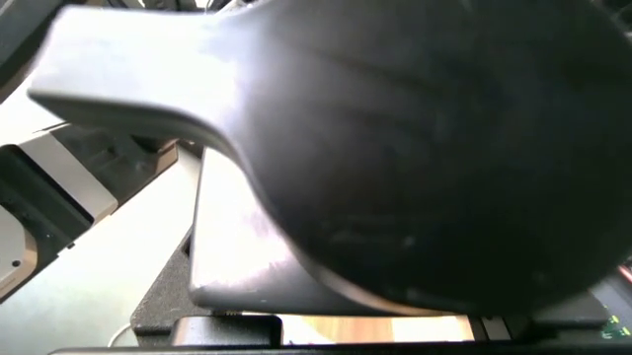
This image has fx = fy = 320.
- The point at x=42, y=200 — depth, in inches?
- 17.7 in.
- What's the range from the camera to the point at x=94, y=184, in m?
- 0.513 m.
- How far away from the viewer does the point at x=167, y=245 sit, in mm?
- 1428 mm.
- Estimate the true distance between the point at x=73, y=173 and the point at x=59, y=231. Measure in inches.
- 3.6 in.
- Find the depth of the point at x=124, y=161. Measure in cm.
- 57.4 cm.
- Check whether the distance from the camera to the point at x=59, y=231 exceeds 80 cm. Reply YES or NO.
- NO.
